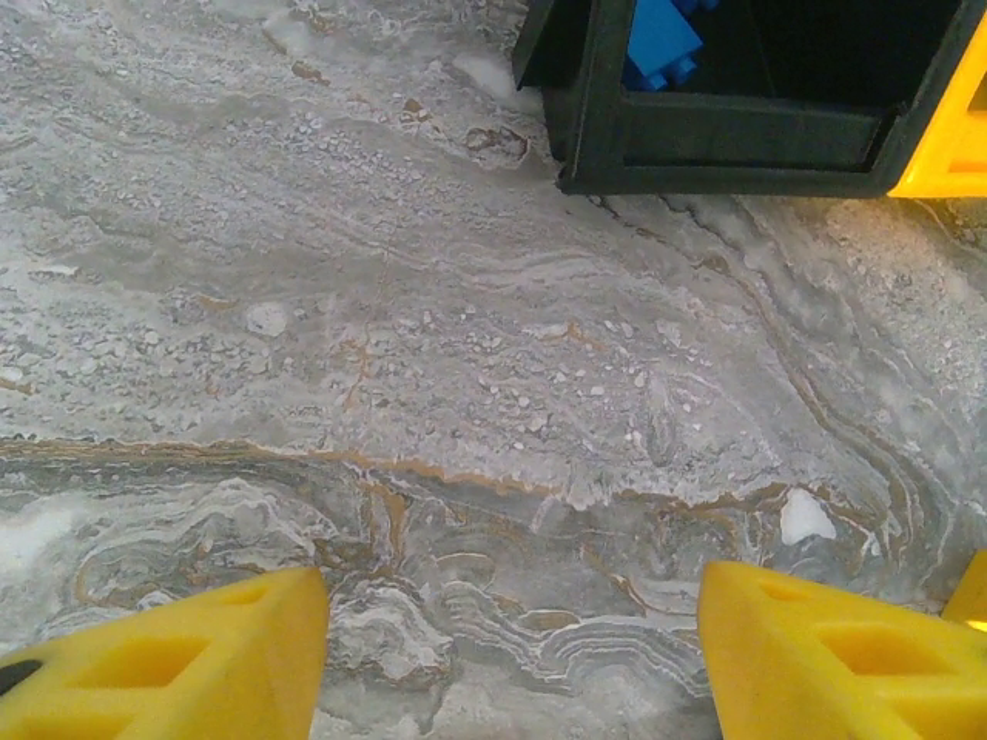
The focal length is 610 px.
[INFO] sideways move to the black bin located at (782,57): 106 mm to the right
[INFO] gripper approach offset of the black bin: 196 mm
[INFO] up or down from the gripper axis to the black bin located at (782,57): up
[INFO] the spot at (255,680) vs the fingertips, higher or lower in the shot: lower
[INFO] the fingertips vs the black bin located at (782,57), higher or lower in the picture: lower
